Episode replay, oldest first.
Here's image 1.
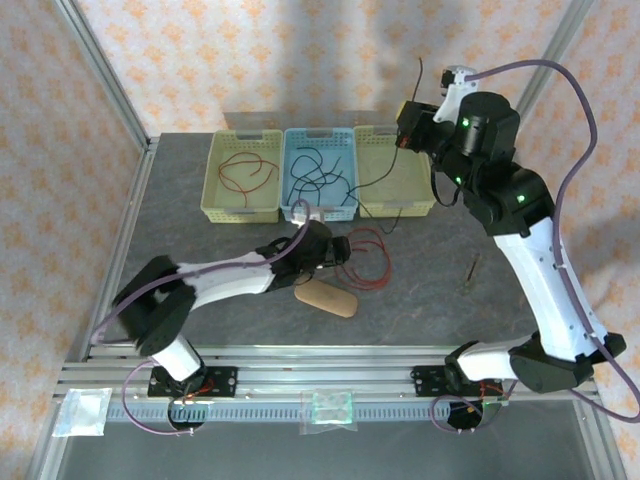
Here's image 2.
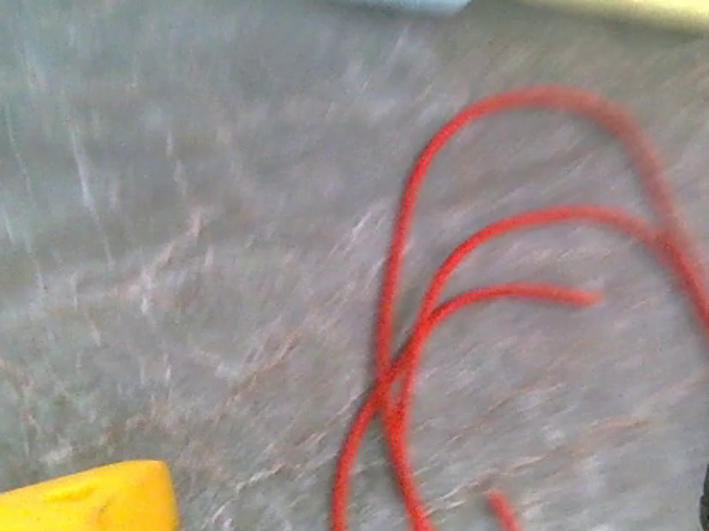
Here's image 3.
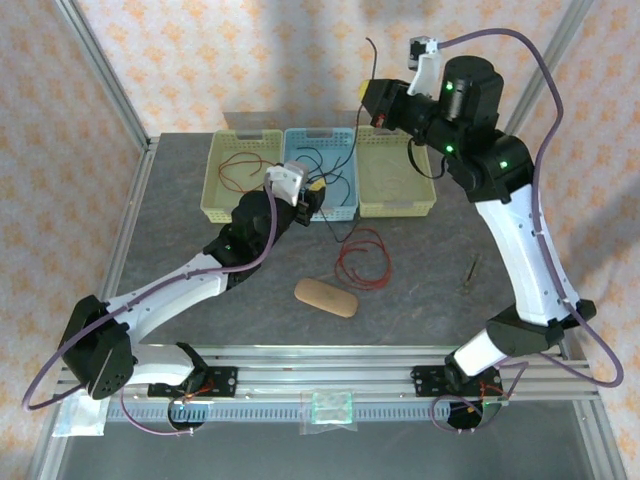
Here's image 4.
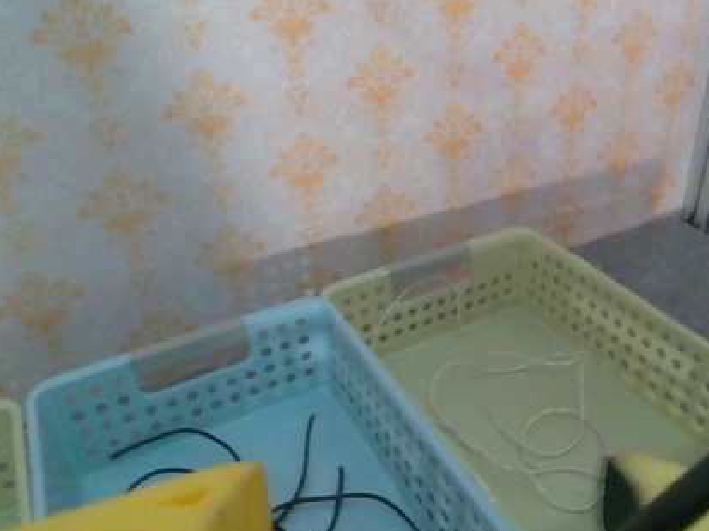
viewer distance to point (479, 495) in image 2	18.4 cm
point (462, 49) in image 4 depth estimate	57.1 cm
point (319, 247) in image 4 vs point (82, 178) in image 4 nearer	Point (82, 178) in image 4
